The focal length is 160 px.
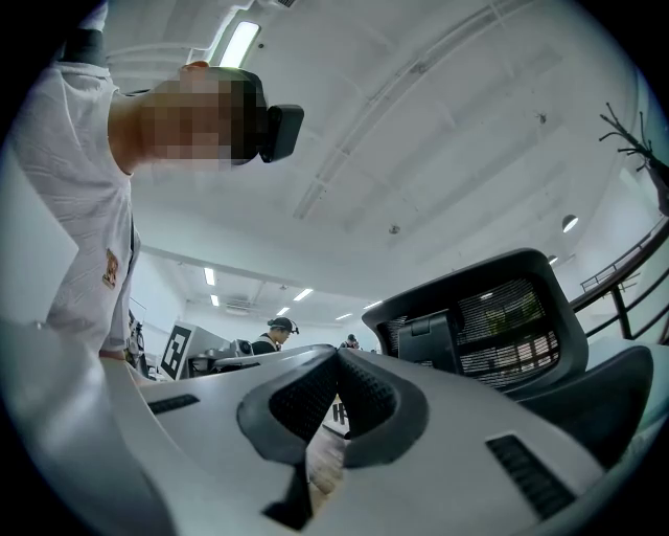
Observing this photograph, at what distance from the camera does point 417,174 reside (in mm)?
2739

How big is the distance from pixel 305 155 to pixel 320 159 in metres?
0.255

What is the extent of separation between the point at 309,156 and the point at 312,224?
1.510 metres

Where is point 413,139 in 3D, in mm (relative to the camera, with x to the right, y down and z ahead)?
(1364, -2274, 2180)

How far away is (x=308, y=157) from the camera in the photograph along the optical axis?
2.312 m

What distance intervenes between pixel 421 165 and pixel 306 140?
7.280ft

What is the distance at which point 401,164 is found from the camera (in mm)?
2603

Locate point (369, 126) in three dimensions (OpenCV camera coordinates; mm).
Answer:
(502, -2152, 1894)

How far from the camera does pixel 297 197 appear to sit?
2.887 m

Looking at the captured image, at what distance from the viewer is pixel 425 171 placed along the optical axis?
2672 mm

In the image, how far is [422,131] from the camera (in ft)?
6.669

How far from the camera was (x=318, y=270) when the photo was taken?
124.66 inches

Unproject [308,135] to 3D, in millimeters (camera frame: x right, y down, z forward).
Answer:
(-428, -2064, 2020)

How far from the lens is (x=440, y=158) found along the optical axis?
7.919 feet

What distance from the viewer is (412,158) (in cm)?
248.6
